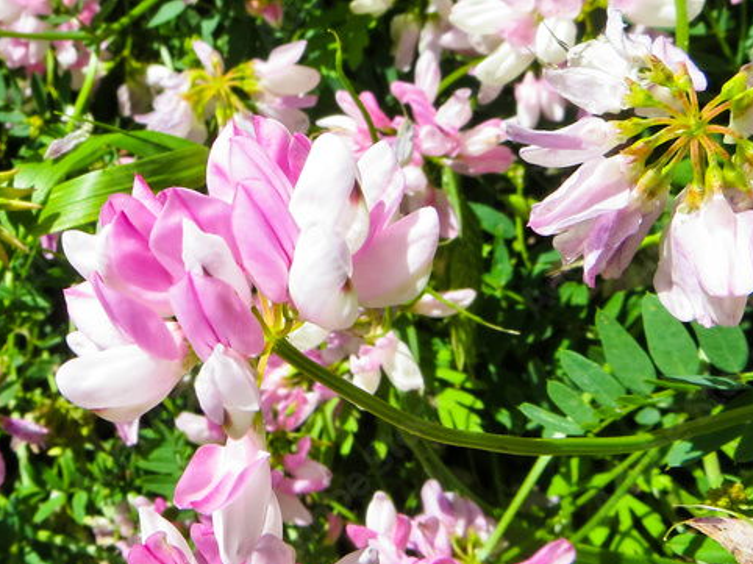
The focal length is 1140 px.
The length of the pale pink flower cluster at 230,263 is about 1.1 inches.
Relative to the camera, the pale pink flower cluster at 230,263 sits at a depth of 3.1 inches.
